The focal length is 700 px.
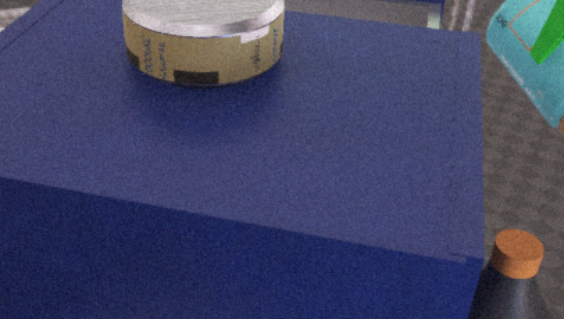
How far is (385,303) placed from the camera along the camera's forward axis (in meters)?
0.277

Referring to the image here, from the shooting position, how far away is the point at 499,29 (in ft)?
1.871

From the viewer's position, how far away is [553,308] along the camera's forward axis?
1693 millimetres

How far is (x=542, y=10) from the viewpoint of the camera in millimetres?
545

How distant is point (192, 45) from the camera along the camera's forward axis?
33.2cm

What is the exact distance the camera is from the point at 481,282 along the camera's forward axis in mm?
472
